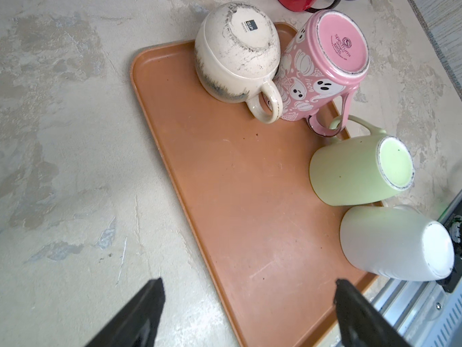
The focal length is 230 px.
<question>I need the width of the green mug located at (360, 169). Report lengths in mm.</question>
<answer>116</answer>
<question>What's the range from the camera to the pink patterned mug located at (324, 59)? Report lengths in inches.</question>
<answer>9.0</answer>
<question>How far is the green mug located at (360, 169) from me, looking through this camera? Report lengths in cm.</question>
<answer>25.5</answer>
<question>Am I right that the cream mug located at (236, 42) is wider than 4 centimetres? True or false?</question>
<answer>True</answer>
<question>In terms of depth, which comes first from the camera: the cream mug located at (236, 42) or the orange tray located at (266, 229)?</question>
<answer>cream mug</answer>
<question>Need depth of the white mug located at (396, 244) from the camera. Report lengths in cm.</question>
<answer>25.5</answer>
